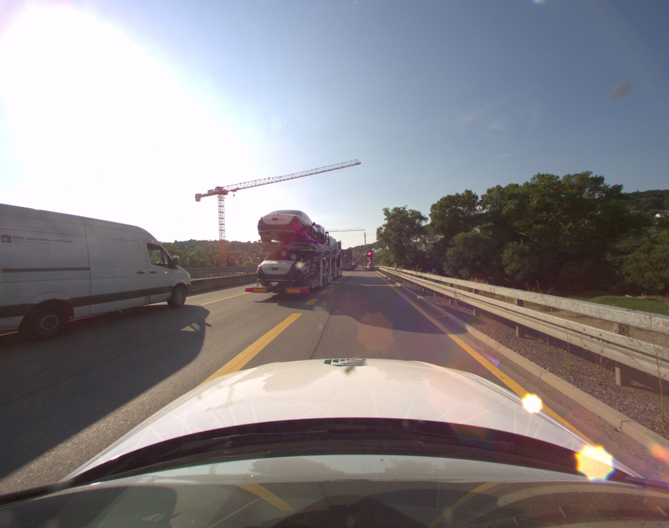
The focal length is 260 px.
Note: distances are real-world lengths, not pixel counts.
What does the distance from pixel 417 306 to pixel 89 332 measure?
8724mm

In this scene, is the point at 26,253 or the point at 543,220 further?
the point at 543,220

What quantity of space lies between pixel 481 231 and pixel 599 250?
1064 inches

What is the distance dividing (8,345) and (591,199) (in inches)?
3606

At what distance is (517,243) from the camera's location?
214ft

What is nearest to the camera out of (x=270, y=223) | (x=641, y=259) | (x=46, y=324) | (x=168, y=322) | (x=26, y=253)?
(x=26, y=253)

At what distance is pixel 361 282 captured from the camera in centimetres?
1975

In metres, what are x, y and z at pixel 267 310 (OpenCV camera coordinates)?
(-2.09, 1.44, 8.15)

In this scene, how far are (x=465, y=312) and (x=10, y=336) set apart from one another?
9880 mm

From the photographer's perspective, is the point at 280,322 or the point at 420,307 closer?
the point at 280,322

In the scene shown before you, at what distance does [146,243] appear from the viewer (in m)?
7.76

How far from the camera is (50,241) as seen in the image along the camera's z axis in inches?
213

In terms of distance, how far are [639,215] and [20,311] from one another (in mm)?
103052

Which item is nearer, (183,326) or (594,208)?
(183,326)

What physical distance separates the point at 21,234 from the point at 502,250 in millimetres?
81370

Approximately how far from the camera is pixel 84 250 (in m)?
6.01

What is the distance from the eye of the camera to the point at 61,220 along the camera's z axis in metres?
5.65

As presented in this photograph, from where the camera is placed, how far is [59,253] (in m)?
5.53

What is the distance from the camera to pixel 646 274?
50643 millimetres

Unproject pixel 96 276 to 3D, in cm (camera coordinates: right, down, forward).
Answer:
(-554, 28, 621)

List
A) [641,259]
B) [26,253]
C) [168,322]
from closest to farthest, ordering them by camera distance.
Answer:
[26,253] → [168,322] → [641,259]

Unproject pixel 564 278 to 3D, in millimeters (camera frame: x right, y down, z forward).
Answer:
(55762, 3580, 61344)

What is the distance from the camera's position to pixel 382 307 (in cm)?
852
